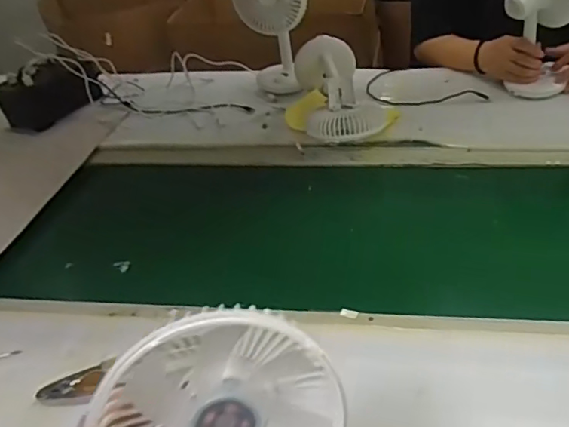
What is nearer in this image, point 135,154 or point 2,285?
point 2,285

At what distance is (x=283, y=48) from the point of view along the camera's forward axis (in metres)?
1.10

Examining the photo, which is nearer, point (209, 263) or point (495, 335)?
point (495, 335)

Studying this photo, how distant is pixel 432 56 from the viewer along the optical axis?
1.09m

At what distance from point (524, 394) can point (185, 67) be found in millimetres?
902

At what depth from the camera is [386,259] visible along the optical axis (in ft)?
2.81

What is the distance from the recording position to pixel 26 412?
60.2cm

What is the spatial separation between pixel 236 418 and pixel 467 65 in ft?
3.03

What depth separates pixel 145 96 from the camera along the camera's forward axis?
1.16 m

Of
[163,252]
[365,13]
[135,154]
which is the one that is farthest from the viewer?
[365,13]

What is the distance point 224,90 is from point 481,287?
0.63 m

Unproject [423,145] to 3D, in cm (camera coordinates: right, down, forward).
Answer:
(23.7, -11.6, 88.5)

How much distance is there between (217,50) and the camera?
1.49 metres

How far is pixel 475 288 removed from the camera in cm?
86.5

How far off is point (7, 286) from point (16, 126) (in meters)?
0.46

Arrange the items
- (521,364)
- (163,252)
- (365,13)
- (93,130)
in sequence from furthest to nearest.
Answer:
(365,13) > (93,130) > (163,252) > (521,364)

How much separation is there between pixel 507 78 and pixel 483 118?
99 millimetres

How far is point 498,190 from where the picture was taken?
0.83 meters

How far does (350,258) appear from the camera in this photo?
2.765 feet

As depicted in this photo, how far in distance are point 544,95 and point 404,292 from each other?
432 millimetres

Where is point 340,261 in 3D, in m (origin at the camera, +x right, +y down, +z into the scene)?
(0.090, 0.075, 0.840)

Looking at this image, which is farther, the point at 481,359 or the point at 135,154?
the point at 135,154

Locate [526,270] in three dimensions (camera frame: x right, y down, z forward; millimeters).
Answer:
(406, 95, 842)
